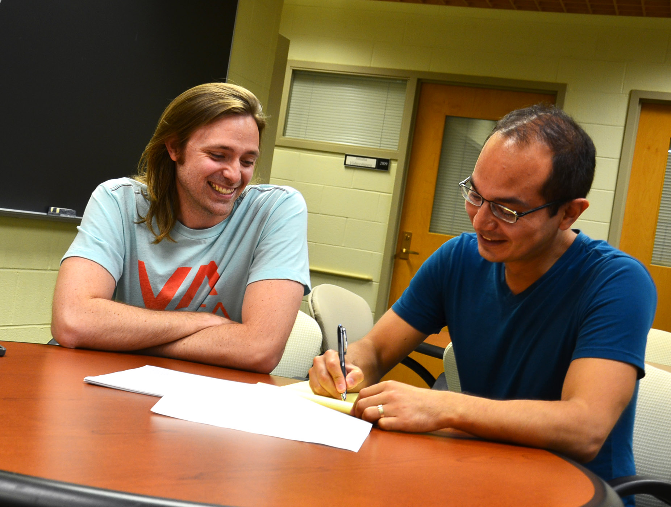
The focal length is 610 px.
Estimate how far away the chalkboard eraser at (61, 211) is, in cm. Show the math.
Opposite edges: (48, 210), (75, 213)
True span ≈ 12.9 cm
Apparent span = sqrt((75 - 48)^2 + (213 - 210)^2) = 27 px
Distance = focal length * true span / apparent span = 610 * 12.9 / 27 = 291.4 cm
